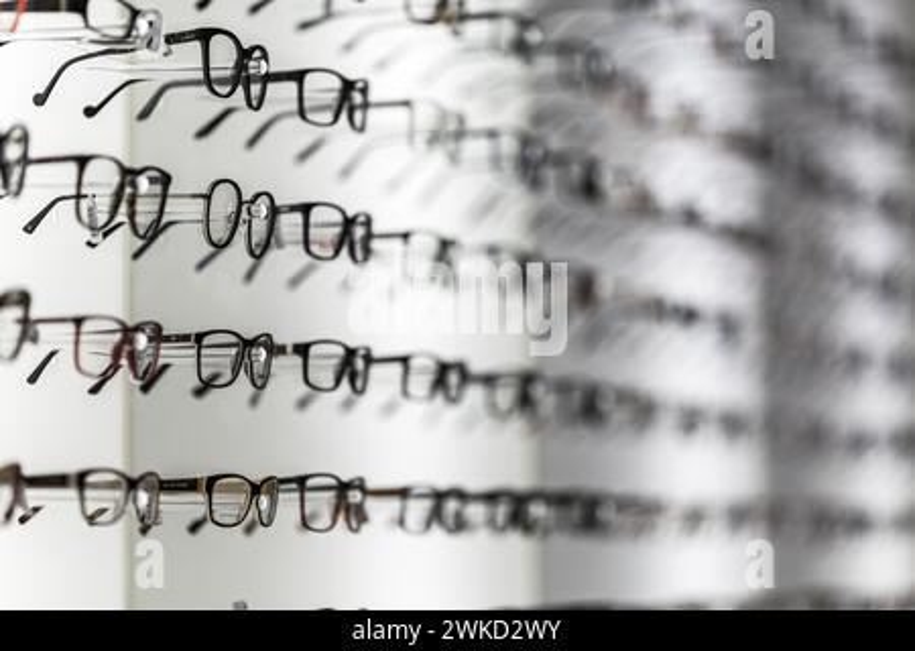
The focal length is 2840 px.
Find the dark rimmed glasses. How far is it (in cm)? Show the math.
Pixel: (214, 68)
Edges: (35, 94), (269, 62)
Apparent span = √((269 − 35)² + (94 − 62)²) = 236 px
Actual span ≈ 15.3 cm
Distance = focal length × actual span / apparent span = 2840 × 15.3 / 236 = 184.1 cm
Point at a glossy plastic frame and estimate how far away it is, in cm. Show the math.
Pixel: (114, 190)
Edges: (27, 167), (167, 198)
Apparent span = √((167 − 27)² + (198 − 167)²) = 143 px
Actual span ≈ 9.0 cm
Distance = focal length × actual span / apparent span = 2840 × 9.0 / 143 = 178.7 cm
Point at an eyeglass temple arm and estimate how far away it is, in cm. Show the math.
Pixel: (74, 62)
Edges: (33, 96), (135, 47)
Apparent span = √((135 − 33)² + (96 − 47)²) = 113 px
Actual span ≈ 7.0 cm
Distance = focal length × actual span / apparent span = 2840 × 7.0 / 113 = 175.9 cm
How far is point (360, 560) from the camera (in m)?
2.11
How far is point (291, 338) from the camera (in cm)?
195.9
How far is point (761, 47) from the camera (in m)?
2.16
